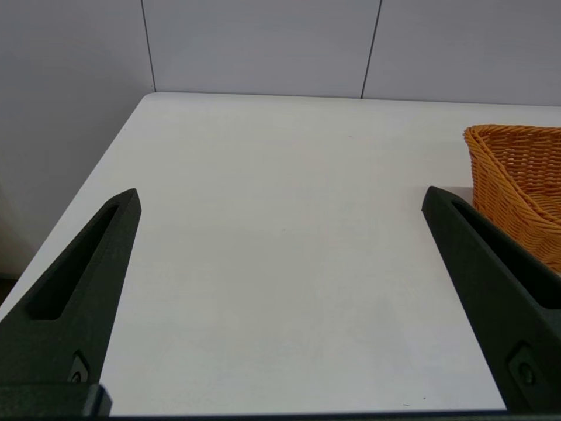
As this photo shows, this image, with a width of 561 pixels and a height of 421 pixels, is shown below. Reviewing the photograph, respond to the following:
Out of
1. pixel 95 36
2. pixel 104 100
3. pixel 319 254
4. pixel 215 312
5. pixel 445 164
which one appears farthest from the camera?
pixel 104 100

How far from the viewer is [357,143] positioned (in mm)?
588

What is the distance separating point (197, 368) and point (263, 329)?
6.5 centimetres

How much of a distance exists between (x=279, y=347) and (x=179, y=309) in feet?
0.31

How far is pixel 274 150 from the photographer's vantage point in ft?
1.82

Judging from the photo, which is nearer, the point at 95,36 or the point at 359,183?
the point at 359,183

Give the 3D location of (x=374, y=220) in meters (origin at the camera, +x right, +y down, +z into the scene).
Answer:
(0.110, 0.012, 0.452)

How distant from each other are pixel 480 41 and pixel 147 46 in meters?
0.57

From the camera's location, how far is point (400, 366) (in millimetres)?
312

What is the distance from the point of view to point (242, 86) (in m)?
0.70

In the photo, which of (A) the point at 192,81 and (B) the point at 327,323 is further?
(A) the point at 192,81

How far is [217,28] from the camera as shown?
2.061 ft

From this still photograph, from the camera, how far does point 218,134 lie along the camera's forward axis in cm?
57.9

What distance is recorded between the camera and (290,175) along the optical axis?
509 millimetres

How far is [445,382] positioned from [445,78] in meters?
0.57

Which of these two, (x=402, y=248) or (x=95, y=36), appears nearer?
(x=402, y=248)

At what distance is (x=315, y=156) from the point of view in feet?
1.81

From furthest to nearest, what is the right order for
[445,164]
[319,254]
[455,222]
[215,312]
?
[445,164] > [319,254] > [215,312] > [455,222]

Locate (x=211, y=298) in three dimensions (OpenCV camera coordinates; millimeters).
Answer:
(-65, 82, 346)

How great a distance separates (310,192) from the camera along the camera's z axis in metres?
0.48

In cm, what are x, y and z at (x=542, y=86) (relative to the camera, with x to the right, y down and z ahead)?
(48.4, -23.0, 72.5)

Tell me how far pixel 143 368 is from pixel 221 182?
0.837 feet

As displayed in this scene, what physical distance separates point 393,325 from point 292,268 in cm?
10.8
